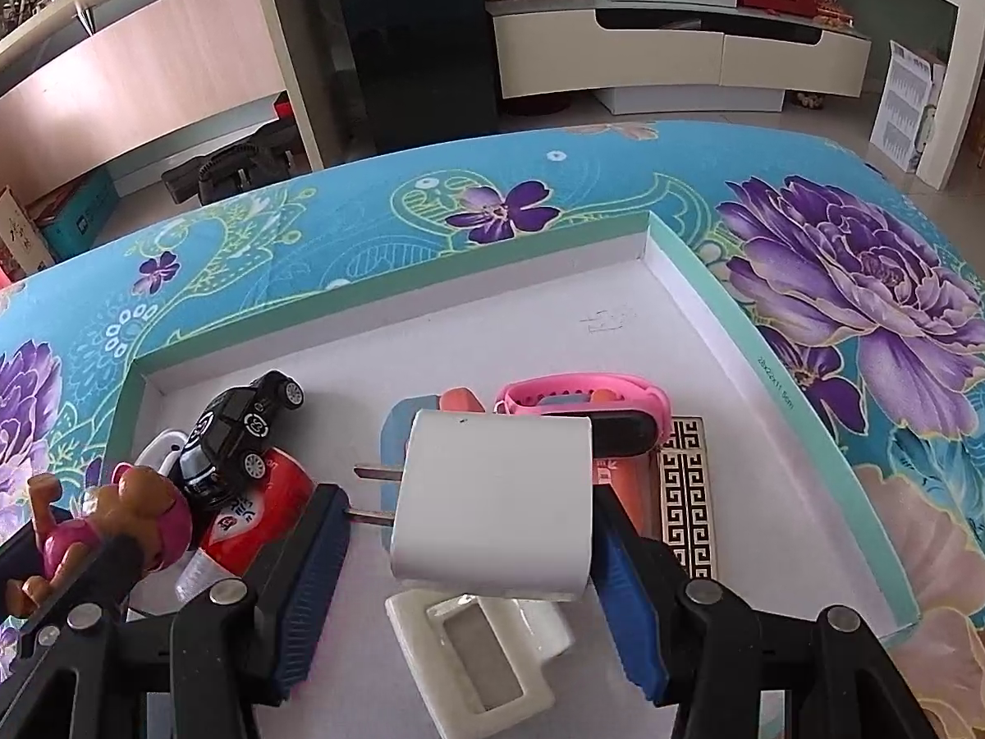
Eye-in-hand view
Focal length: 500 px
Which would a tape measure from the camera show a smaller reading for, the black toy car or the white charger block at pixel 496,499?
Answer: the white charger block
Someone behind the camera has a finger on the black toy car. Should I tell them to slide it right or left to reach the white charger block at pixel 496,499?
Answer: right
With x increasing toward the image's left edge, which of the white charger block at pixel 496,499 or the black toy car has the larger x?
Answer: the black toy car
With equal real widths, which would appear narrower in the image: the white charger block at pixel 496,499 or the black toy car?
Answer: the black toy car
